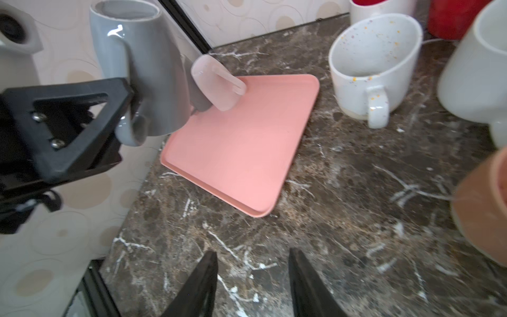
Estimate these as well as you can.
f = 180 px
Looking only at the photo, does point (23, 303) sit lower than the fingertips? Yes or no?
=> yes
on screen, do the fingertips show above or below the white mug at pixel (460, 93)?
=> below
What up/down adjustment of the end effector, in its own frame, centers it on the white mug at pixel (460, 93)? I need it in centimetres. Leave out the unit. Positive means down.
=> -5.9
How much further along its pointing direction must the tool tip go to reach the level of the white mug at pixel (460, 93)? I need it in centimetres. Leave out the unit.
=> 13.6
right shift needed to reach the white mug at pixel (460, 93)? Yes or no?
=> yes
